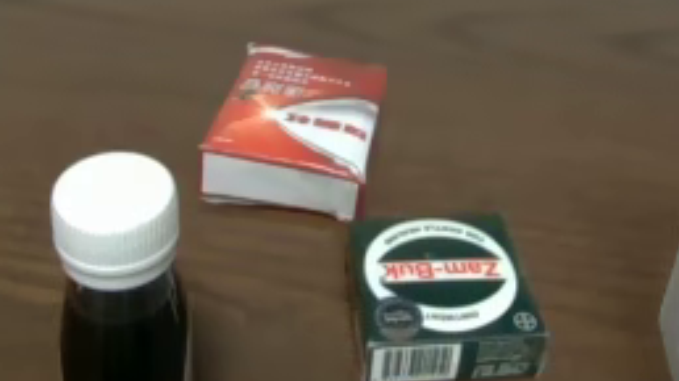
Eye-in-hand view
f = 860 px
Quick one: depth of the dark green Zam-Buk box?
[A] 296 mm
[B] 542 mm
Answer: A
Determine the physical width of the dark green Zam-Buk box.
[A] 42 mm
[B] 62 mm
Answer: B
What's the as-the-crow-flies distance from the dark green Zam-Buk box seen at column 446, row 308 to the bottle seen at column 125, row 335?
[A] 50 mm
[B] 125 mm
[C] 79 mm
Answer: B
